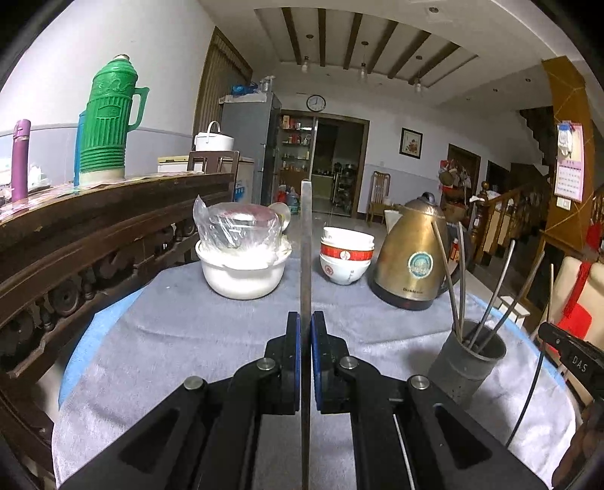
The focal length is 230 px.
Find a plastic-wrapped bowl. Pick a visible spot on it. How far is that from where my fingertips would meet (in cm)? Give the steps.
Where the fingertips would meet: at (300, 319), depth ≈ 13.1 cm
Plastic-wrapped bowl: at (231, 283), depth ≈ 37.6 cm
Forward = object depth − fingertip depth = 37.6 − 13.1 = 24.5 cm
Right of the fingertips ≈ -11.6 cm
Down from the fingertips ≈ 0.6 cm
Total distance = √(forward² + right² + down²) = √(24.5² + (-11.6)² + 0.6²) = 27.1 cm
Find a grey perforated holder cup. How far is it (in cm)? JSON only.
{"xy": [458, 369], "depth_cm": 18.7}
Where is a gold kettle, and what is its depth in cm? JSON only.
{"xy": [407, 278], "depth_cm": 41.3}
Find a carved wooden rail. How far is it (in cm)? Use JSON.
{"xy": [137, 233], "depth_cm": 37.5}
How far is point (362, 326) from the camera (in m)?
0.370
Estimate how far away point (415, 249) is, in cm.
40.2
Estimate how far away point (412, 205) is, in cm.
41.6
